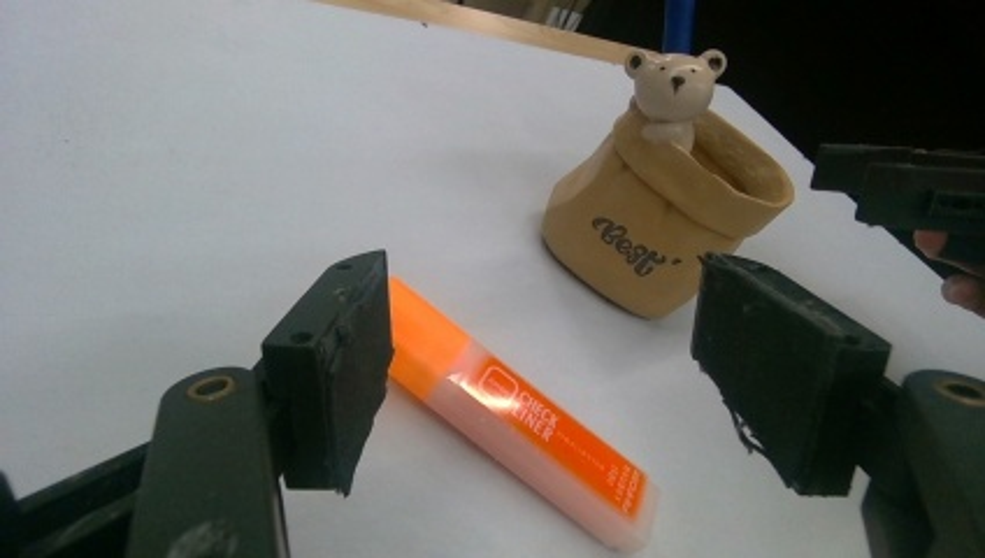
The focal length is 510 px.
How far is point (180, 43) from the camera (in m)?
0.238
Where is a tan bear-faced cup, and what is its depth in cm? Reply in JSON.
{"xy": [679, 189], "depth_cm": 19.3}
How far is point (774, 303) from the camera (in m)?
0.082
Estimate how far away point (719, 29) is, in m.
1.210
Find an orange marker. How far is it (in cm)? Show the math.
Position in the image: (454, 375)
Edges: (487, 449), (534, 389)
Apparent size = sqrt((534 - 487)**2 + (449 - 389)**2) = 76 px
Actual size ~ 2.4 cm
Depth = focal length * actual size / apparent size = 510 * 2.4 / 76 = 16.1 cm
